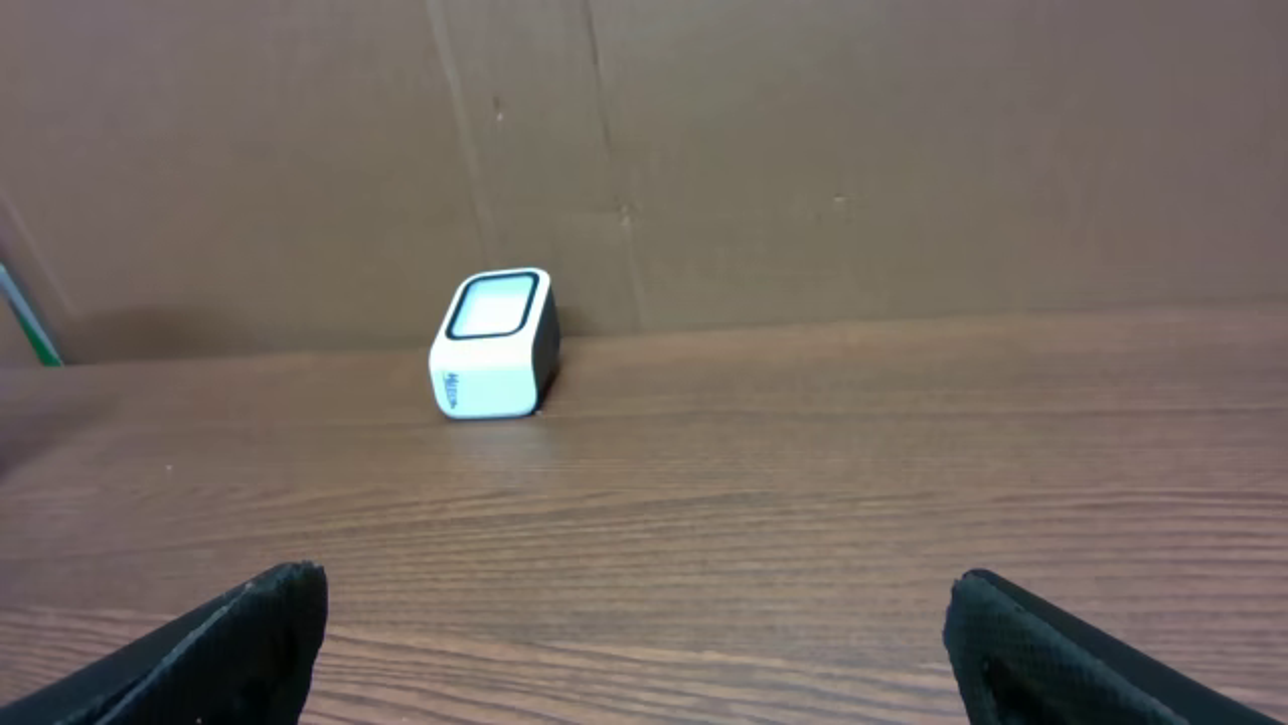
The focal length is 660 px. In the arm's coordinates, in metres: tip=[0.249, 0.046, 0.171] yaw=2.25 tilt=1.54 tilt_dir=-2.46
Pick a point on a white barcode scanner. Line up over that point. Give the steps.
White barcode scanner: pixel (494, 353)
Spot straight below the gripper: below the image
Error right in the image ~ -0.137 m
Error up in the image ~ 0.394 m
Image right, in the arm's axes = (cos(yaw), sin(yaw)) = (cos(2.25), sin(2.25)) = (-0.628, 0.778)
Image up, in the arm's axes = (-sin(yaw), cos(yaw)) = (-0.778, -0.628)
Move = error right * image right + error up * image up = -0.137 * (-0.628, 0.778) + 0.394 * (-0.778, -0.628) = (-0.220, -0.354) m
Target = tip + move = (0.249, 0.046) + (-0.220, -0.354) = (0.029, -0.308) m
Distance to move = sqrt((-0.220)**2 + (-0.354)**2) = 0.417 m
Lined up already (within 0.02 m)? 0.417 >= 0.02, so no
